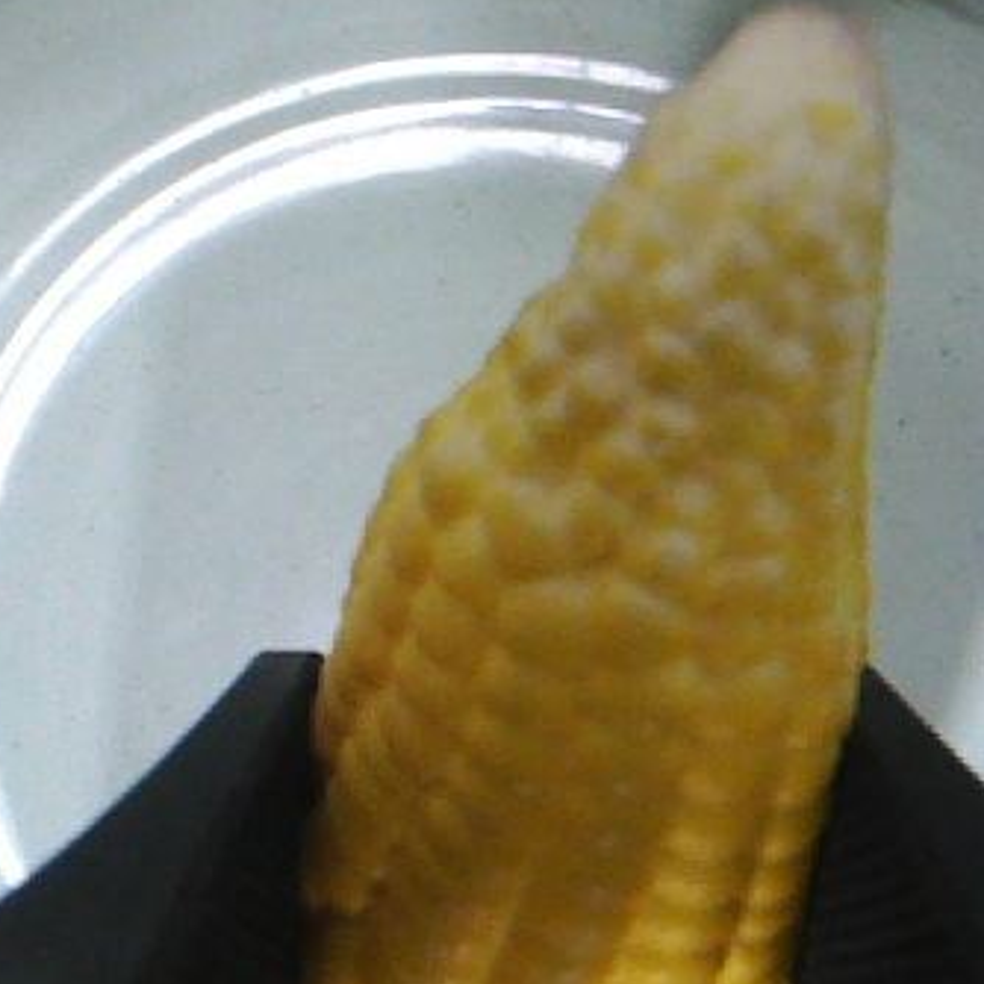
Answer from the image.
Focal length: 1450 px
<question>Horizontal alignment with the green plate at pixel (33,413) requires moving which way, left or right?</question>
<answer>Going by the photo, left.</answer>
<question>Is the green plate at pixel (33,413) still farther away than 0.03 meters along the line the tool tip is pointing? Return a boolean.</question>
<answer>true</answer>
